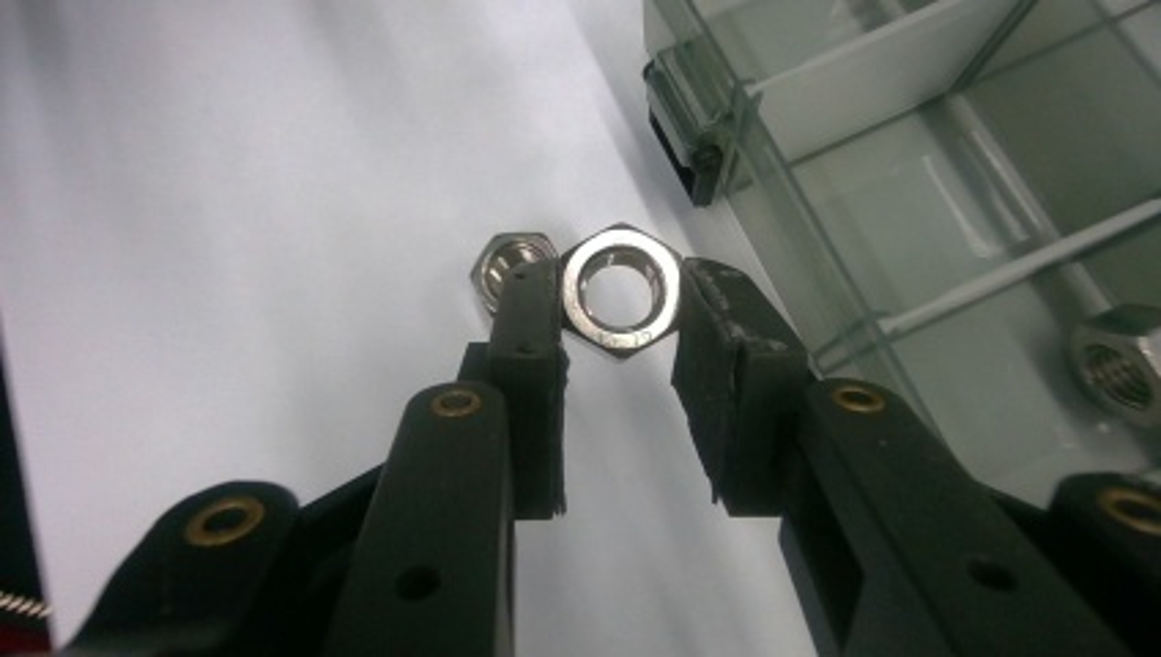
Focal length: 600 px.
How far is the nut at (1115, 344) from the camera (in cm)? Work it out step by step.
Actual size ≈ 2.1 cm
Opposite edges: (1115, 307), (1115, 411)
Apparent size = 411 − 307 = 104 px
Distance from the camera = focal length × actual size / apparent size = 600 × 2.1 / 104 = 12.1 cm
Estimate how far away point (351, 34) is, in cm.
17.2
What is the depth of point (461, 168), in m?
0.158
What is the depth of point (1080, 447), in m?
0.127
